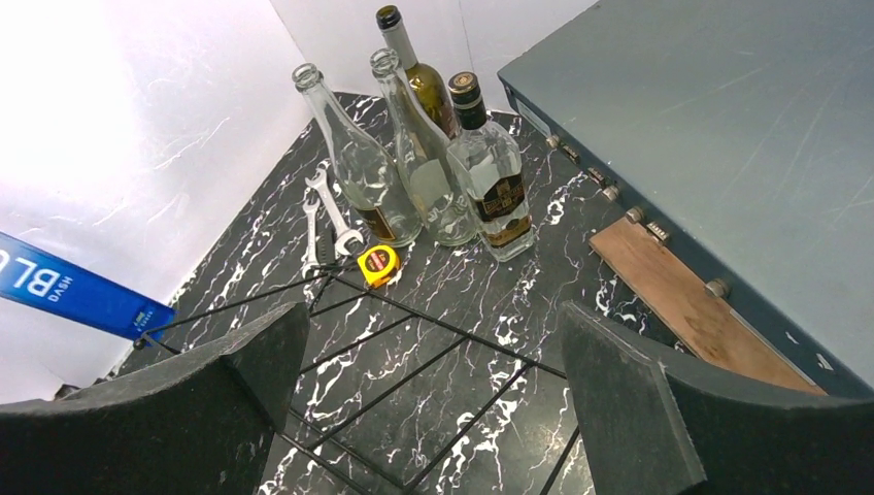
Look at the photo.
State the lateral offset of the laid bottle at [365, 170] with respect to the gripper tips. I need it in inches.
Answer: 3 to the left
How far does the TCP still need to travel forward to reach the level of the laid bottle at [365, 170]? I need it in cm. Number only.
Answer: 36
